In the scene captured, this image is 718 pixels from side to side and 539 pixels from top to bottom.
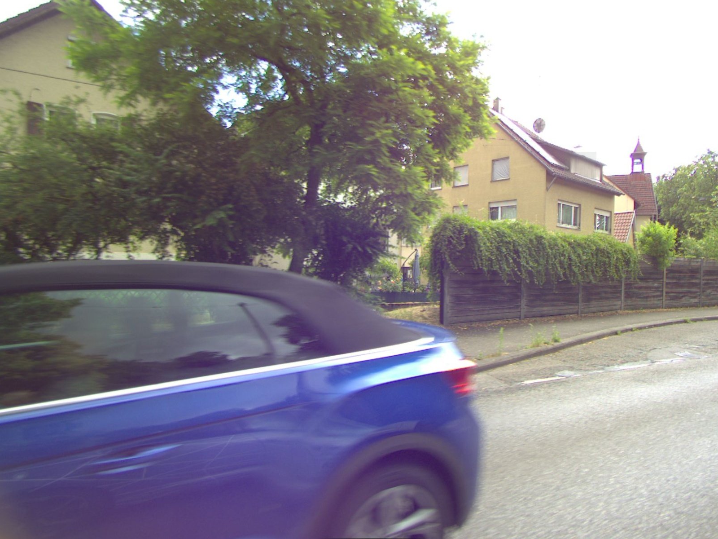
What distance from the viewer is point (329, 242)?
28.4 feet

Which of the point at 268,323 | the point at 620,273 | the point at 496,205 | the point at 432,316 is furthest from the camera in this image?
the point at 496,205

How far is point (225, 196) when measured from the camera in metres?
6.19

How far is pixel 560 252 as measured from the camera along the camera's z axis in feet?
41.5

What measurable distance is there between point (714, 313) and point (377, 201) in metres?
13.4

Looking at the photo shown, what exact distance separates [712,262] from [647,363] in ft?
53.6

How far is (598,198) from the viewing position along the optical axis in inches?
1144

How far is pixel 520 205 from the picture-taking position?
25.5 m

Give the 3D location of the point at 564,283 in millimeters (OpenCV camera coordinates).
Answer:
(6379, 407, 13490)

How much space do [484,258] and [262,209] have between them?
20.8ft

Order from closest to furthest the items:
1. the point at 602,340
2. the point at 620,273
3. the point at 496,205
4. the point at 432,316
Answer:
the point at 432,316 → the point at 602,340 → the point at 620,273 → the point at 496,205

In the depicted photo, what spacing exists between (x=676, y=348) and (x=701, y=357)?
130cm

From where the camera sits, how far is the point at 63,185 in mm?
6512

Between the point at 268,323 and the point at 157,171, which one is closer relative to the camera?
the point at 268,323

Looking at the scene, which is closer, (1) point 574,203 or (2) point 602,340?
(2) point 602,340

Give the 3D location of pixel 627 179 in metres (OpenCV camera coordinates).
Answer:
(31.10, -9.97, 50.03)

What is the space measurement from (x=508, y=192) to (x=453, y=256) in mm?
17482

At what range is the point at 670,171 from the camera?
220ft

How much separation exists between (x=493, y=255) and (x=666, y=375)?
503 centimetres

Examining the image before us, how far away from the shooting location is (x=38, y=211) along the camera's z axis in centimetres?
609

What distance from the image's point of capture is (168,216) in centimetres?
686

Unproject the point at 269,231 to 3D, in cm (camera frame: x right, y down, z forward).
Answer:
(-144, -58, 717)

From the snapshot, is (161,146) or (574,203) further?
(574,203)
